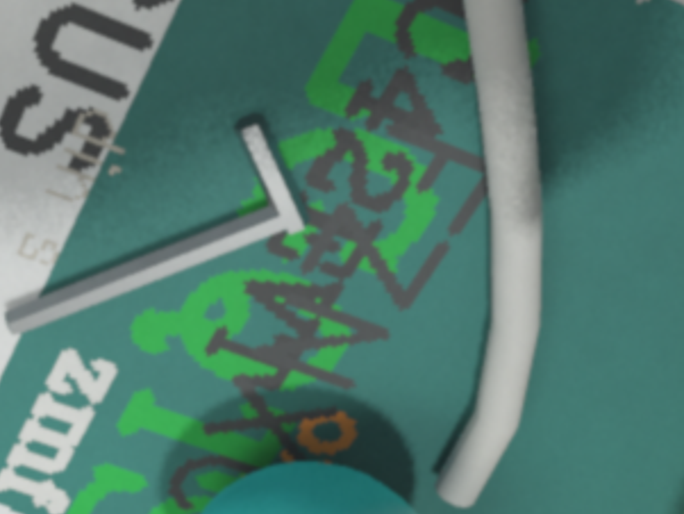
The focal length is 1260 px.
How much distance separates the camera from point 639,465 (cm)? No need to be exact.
21 cm

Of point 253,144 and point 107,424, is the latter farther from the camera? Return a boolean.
true

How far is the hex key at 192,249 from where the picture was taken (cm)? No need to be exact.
17 cm

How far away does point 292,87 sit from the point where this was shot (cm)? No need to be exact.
16 cm

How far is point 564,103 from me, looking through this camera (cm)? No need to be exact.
17 cm

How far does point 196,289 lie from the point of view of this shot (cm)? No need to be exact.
18 cm

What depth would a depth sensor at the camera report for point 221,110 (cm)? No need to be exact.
16 cm

